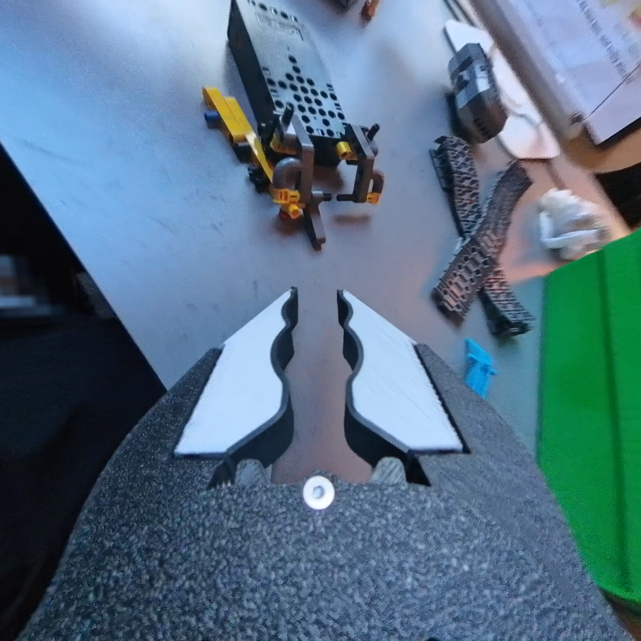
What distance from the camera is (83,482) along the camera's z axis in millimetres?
168

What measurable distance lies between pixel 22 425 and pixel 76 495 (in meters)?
0.053

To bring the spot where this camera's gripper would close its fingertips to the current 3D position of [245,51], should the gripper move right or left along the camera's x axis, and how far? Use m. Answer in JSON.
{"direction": "left", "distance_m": 0.049}

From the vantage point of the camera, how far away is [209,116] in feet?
0.545

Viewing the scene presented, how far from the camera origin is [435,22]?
0.381 m

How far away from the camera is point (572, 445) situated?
0.656 feet

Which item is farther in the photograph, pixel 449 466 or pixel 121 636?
pixel 449 466

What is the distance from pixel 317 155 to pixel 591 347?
27.2cm

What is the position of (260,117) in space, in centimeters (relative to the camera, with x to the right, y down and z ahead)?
(-4.0, -13.7, 18.1)

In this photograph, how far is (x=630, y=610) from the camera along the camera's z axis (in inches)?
7.35

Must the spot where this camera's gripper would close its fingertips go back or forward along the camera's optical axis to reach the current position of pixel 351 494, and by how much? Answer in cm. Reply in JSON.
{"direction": "back", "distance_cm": 10.2}

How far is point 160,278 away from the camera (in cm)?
13.5

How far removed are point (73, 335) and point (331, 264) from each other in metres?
0.202

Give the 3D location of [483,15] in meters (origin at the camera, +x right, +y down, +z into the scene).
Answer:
(0.178, -0.333, 0.293)

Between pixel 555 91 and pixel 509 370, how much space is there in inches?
11.69

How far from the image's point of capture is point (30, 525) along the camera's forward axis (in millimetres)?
152

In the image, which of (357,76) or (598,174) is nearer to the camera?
(357,76)

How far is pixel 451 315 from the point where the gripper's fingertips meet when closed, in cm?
13.1

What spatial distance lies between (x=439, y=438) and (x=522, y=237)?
35.4 cm

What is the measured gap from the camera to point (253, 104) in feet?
0.607

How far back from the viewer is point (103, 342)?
0.210m

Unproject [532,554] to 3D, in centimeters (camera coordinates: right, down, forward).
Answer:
(3.7, 4.1, 4.7)

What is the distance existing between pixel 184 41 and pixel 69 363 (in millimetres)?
233

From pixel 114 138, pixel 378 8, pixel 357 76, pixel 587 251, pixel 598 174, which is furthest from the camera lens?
pixel 598 174

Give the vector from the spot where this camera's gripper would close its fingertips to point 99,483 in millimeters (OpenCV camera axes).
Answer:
(-46, 49, -96)

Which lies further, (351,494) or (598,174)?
(598,174)

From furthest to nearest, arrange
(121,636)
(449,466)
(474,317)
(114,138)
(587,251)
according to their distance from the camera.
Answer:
(587,251) → (474,317) → (114,138) → (449,466) → (121,636)
